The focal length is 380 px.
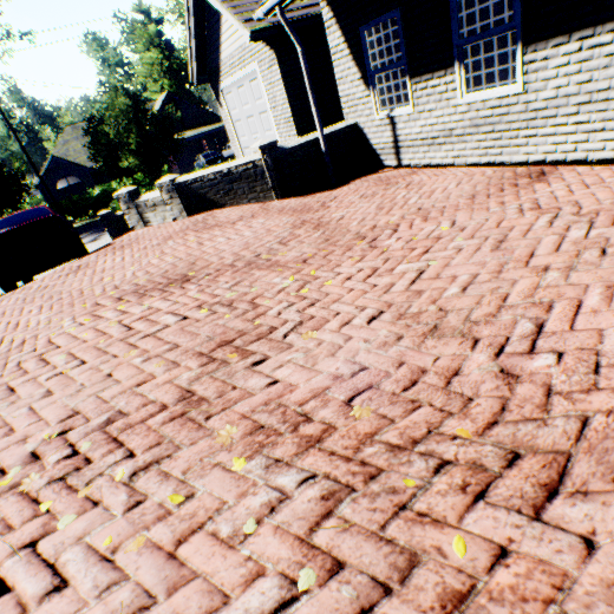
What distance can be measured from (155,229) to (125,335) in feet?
16.5

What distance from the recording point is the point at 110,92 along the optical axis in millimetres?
16654

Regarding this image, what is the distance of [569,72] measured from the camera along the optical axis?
4720mm

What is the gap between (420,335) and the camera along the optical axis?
284 centimetres

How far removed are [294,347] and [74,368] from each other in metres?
2.18

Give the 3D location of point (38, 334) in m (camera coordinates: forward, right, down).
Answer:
(4.51, -3.27, 0.34)

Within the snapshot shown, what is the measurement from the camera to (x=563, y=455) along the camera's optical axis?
5.94ft

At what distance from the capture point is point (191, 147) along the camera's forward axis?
134ft

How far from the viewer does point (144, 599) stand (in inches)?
65.0

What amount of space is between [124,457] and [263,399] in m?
0.96

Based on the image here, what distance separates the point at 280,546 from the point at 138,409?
63.2 inches

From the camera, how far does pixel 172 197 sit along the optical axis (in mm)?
8060

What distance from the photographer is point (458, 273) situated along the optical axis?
3.49 m

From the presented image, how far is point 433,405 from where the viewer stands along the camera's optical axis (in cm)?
224

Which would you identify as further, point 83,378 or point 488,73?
point 488,73

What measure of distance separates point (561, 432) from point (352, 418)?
1051 millimetres

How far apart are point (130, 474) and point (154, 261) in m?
4.23

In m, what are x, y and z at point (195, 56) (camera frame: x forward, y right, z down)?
(12.33, -3.73, -8.35)

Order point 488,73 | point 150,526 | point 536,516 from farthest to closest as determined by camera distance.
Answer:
point 488,73, point 150,526, point 536,516

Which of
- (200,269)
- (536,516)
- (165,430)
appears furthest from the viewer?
(200,269)

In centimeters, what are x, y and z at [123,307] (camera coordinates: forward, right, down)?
(455, -225, 1)

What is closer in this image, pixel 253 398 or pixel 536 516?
pixel 536 516

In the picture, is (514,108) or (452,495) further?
(514,108)
